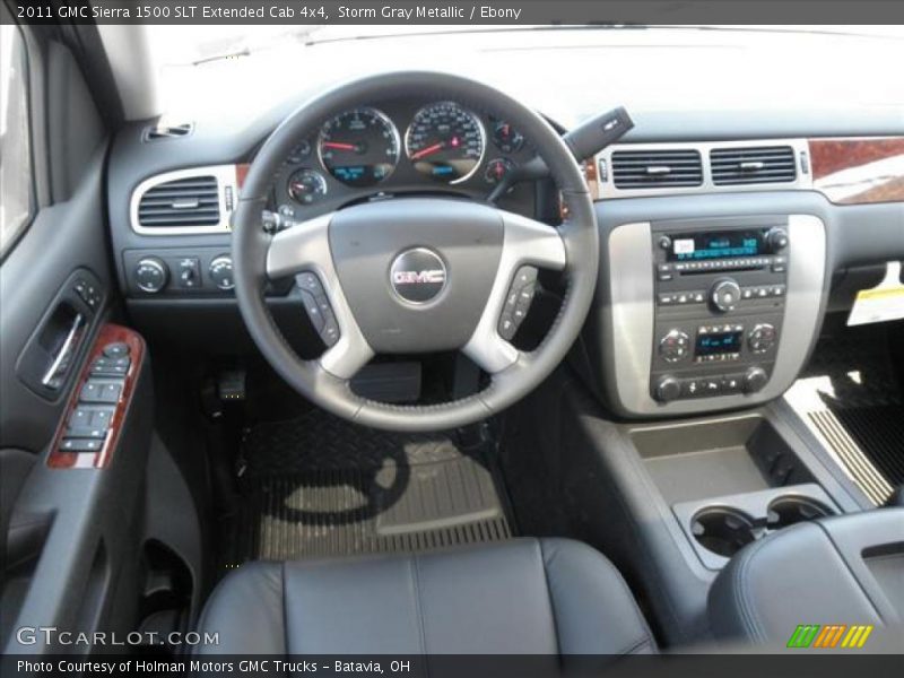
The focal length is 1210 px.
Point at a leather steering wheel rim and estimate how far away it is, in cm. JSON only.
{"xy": [514, 227], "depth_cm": 140.4}
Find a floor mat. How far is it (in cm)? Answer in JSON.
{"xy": [359, 493], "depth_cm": 196.2}
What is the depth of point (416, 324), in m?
1.413
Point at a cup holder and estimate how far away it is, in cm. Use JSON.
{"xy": [722, 530], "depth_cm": 154.4}
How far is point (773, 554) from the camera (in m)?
1.266
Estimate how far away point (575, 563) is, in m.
1.391
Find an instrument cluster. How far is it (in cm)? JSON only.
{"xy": [398, 155], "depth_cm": 149.5}
